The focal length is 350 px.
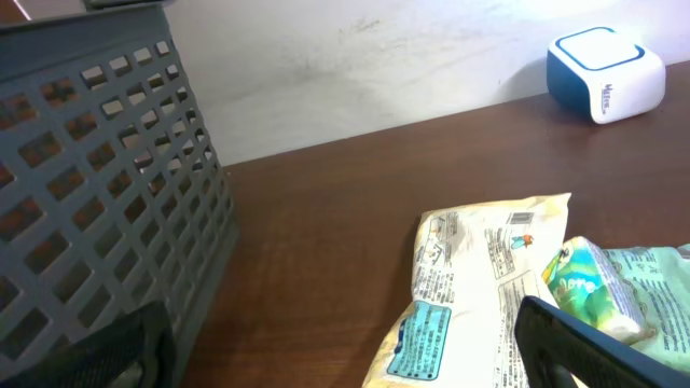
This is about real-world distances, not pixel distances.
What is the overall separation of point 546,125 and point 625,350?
483 mm

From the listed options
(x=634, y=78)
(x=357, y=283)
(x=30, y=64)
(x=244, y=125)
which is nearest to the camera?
(x=30, y=64)

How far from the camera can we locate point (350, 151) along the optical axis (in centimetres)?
59.1

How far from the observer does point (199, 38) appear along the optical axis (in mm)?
575

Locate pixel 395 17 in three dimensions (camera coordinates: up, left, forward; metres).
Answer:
(0.271, -0.074, 0.532)

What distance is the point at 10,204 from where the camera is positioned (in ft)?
0.569

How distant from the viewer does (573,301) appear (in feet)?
0.736

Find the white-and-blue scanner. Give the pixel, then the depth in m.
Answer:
(604, 73), 0.419 m

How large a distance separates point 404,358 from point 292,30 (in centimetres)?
51.1

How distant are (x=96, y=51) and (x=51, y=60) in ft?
0.139

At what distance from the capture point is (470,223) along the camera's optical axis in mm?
310

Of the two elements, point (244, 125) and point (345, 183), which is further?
point (244, 125)

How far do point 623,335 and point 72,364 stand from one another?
256 mm

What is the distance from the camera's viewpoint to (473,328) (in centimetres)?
22.5

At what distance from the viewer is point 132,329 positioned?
3.08 inches

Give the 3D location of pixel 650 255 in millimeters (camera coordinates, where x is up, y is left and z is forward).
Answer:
(-42, -210, 239)

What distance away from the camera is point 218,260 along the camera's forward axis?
0.398 meters

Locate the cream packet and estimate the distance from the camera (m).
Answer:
(473, 281), 0.260 m
